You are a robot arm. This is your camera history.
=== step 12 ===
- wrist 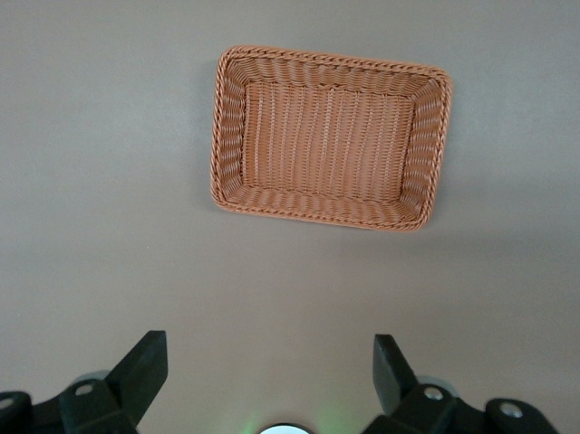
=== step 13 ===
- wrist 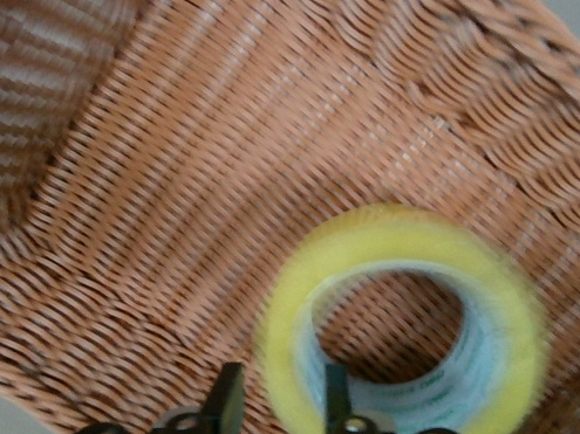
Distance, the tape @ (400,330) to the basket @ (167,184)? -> 0.139 m
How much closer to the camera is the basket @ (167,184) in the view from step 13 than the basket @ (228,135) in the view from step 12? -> 0.324 m
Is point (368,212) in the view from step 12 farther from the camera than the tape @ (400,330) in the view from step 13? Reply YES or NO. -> YES
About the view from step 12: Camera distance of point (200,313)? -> 0.652 m
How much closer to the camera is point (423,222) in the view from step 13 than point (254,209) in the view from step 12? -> 0.381 m
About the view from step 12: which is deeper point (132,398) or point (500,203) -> point (500,203)
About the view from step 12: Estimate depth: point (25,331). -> 0.673 m
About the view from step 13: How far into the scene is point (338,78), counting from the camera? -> 0.208 m
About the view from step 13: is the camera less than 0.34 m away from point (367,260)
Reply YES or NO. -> YES
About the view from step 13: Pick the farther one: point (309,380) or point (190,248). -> point (190,248)
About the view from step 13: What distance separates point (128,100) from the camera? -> 0.223 m
